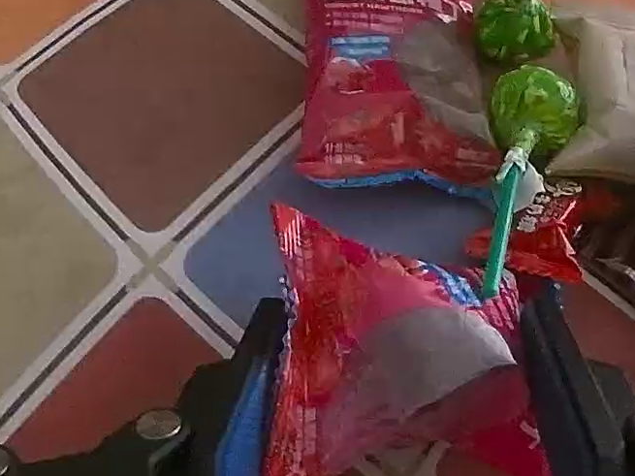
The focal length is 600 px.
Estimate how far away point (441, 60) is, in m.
0.163
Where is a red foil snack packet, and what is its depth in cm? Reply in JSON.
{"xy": [394, 85], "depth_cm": 15.3}
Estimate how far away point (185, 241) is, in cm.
13.6
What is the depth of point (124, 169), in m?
0.142
